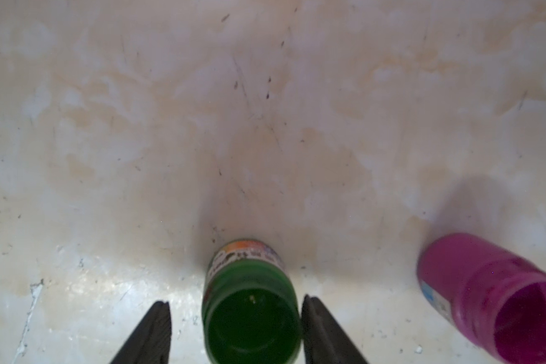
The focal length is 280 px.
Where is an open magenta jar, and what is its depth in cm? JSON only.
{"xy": [498, 305], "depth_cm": 8.7}
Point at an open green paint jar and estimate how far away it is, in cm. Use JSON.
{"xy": [251, 322], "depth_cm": 9.1}
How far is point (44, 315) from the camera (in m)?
0.118
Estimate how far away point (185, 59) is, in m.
0.108
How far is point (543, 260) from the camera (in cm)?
12.1
